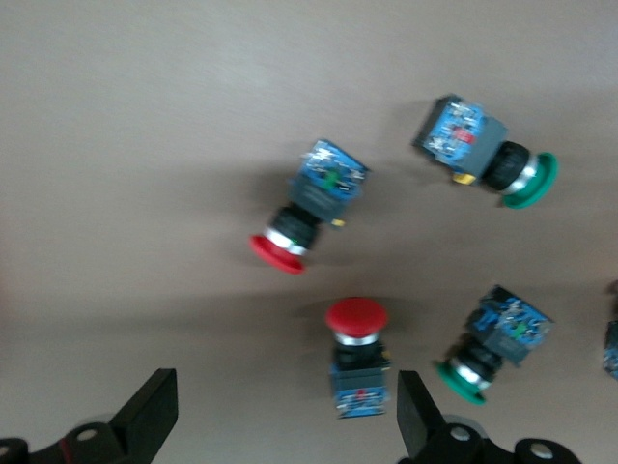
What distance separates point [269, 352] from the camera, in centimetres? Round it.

27 centimetres.

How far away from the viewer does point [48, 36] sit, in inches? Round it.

8 inches.

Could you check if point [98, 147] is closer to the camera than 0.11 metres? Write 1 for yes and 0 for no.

0

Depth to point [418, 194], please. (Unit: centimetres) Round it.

25 centimetres.

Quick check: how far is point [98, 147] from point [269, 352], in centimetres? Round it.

18 centimetres.

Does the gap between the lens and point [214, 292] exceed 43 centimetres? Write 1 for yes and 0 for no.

0

